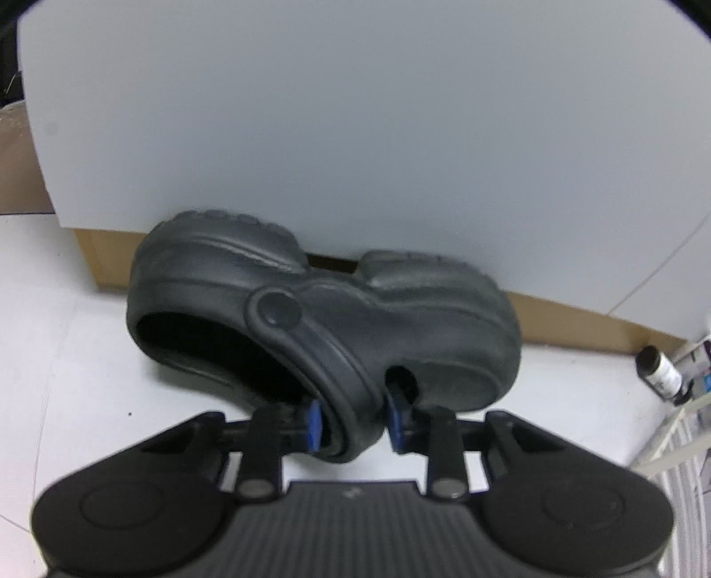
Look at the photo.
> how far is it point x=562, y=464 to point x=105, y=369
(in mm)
282 mm
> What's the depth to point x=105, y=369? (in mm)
202 mm
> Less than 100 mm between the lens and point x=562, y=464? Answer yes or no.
yes
